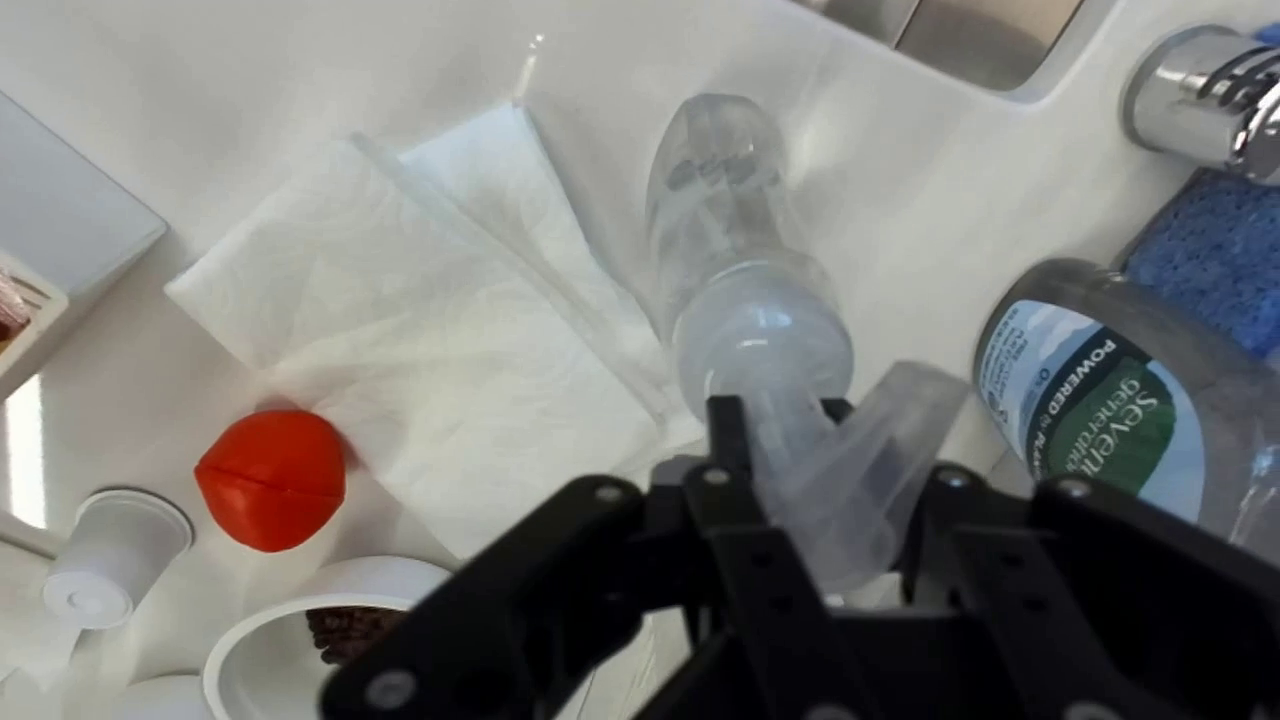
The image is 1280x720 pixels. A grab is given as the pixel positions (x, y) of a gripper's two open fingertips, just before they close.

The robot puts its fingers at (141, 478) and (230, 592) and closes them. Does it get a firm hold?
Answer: No

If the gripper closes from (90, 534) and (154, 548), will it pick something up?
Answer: No

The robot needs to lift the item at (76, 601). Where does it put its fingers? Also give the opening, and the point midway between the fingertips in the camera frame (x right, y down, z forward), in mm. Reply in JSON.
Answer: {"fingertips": [[50, 517], [186, 575]], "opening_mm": 62, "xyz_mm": [-246, 86, 344]}

